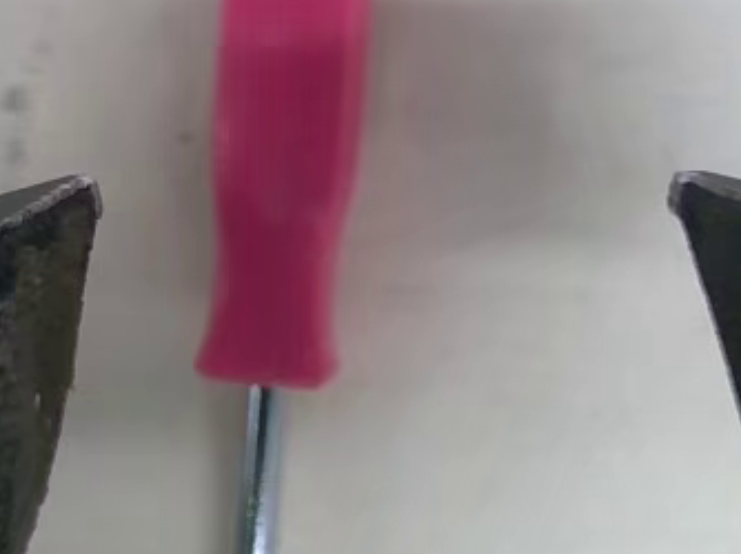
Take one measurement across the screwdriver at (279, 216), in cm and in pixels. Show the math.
Physical size ~ 1.9 cm
Edge pixels: (216, 212), (342, 221)
Size in pixels = sqrt((342 - 216)**2 + (221 - 212)**2) = 126 px
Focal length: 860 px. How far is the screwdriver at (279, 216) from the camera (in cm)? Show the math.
Distance = focal length * physical size / size in pixels = 860 * 1.9 / 126 = 13.0 cm
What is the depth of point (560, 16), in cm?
13.6
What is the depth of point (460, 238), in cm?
13.1
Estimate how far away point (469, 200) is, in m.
0.13
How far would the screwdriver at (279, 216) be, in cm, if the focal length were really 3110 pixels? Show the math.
Distance = focal length * physical size / size in pixels = 3110 * 1.9 / 126 = 46.9 cm
